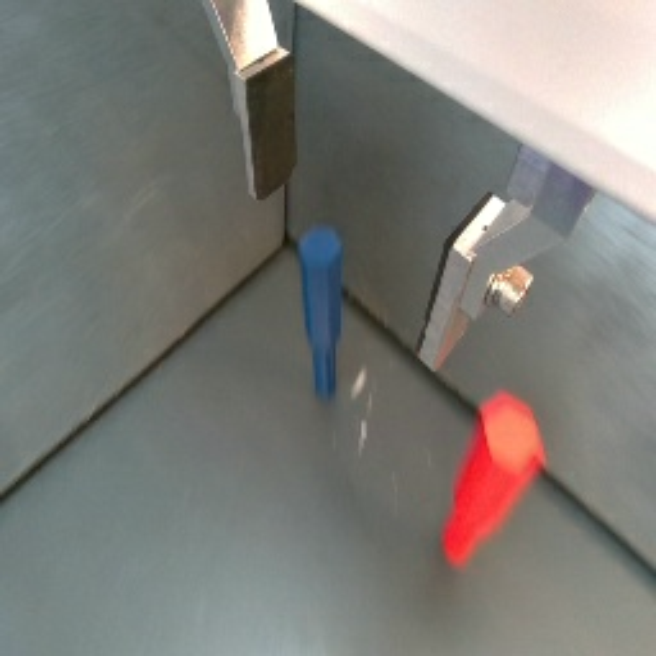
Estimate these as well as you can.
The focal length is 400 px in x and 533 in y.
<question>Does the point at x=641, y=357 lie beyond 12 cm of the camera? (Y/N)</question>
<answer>Y</answer>
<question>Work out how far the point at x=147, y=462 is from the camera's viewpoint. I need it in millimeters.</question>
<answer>265 mm</answer>
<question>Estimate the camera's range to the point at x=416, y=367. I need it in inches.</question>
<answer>11.5 in</answer>
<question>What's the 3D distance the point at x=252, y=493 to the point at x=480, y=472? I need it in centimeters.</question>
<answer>14.3 cm</answer>
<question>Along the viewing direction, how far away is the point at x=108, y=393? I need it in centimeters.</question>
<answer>28.0 cm</answer>
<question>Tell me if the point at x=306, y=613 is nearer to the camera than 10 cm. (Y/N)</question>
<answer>N</answer>
